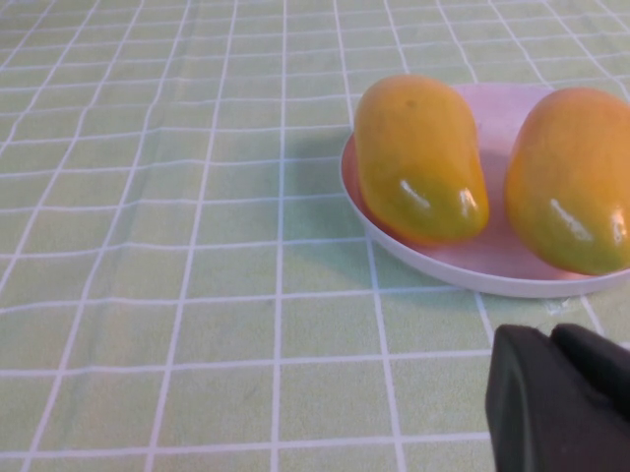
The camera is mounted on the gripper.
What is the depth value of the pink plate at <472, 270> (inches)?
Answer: Maybe 11.5 inches.
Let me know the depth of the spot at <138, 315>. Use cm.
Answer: That's 28.8 centimetres.
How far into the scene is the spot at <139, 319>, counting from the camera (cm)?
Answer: The spot at <139, 319> sits about 28.6 centimetres away.
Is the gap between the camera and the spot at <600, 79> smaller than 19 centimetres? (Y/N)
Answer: N
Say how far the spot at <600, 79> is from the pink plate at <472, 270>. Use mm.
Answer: Straight line: 238 millimetres.
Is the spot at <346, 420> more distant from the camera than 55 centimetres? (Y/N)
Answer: N
